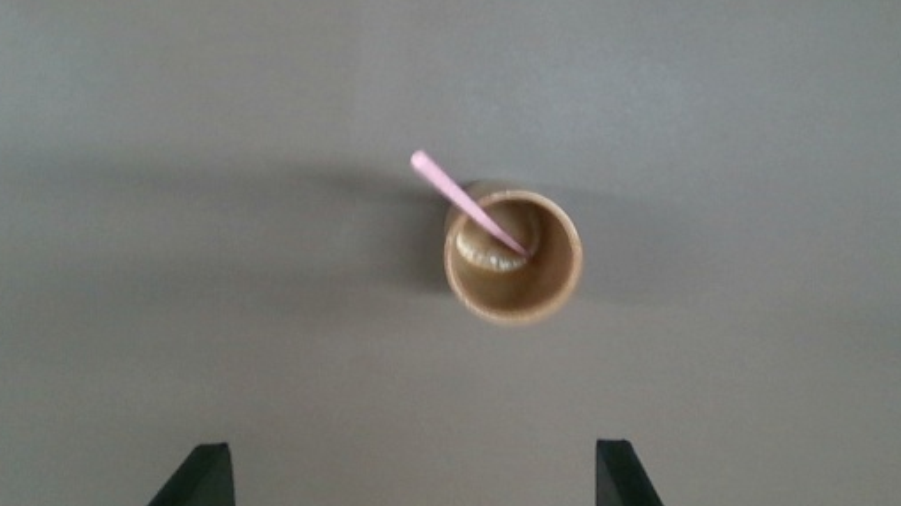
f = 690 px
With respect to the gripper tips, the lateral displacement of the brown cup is 4.5 centimetres to the right.
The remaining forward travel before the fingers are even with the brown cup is 31.8 centimetres.
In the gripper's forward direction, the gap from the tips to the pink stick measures 27.4 centimetres.
